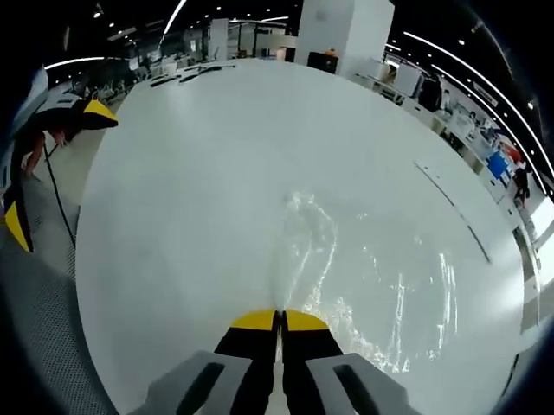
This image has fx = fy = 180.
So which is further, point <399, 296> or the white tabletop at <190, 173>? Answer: The white tabletop at <190, 173>
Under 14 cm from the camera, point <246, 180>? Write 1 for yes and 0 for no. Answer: 0
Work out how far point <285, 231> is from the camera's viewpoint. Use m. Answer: 0.170 m
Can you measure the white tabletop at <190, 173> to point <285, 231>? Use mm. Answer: 136 mm
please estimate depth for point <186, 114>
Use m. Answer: 0.304 m
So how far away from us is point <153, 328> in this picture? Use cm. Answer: 10.5 cm
